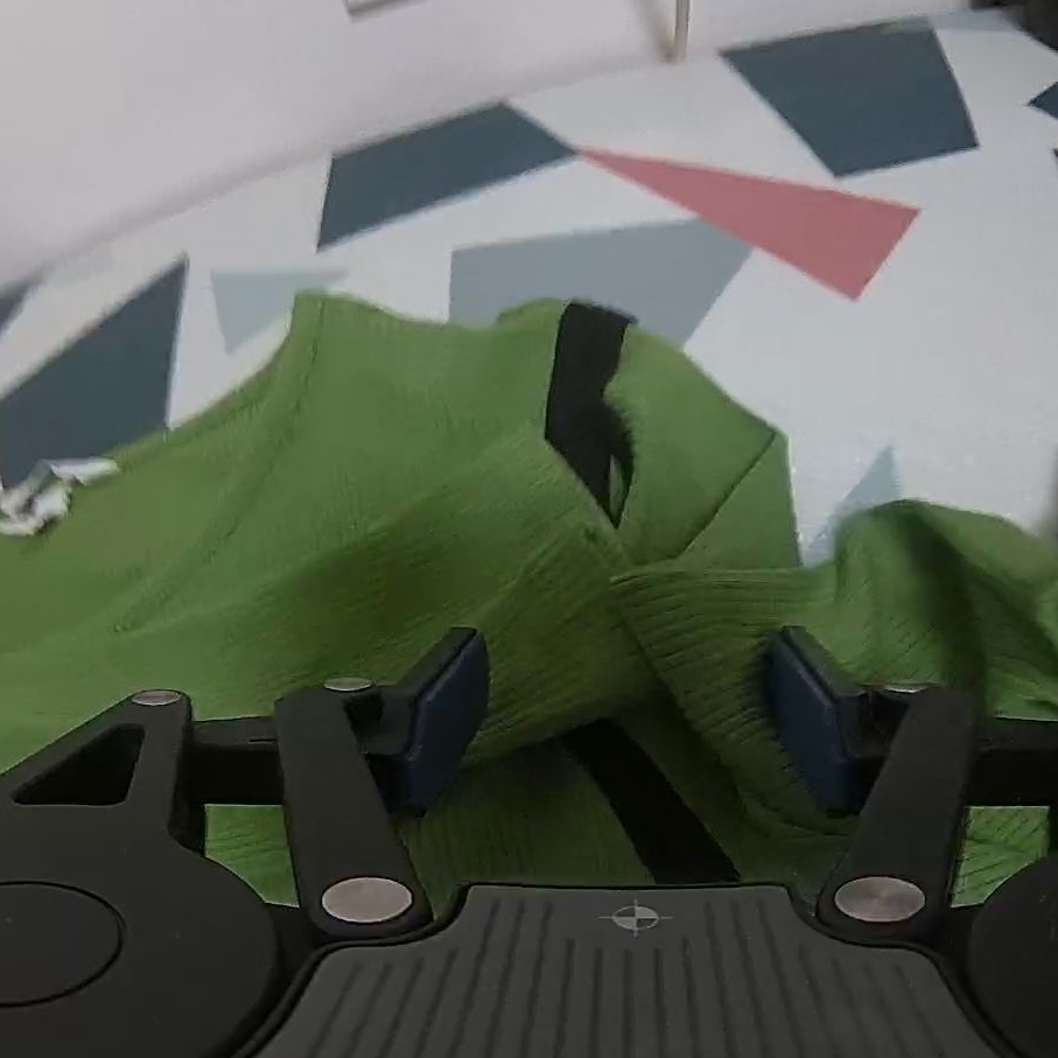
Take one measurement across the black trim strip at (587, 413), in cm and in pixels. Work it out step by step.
Real span: about 2.0 cm
Opposite edges: (545, 413), (619, 413)
Apparent span = 619 - 545 = 74 px
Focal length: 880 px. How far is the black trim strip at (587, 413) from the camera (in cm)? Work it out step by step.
Depth = focal length * real span / apparent span = 880 * 2.0 / 74 = 23.8 cm
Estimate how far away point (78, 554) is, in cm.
22.9
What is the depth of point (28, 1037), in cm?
3.6
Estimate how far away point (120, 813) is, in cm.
6.3
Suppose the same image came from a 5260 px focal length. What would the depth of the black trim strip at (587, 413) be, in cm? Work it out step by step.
Depth = focal length * real span / apparent span = 5260 * 2.0 / 74 = 142.2 cm
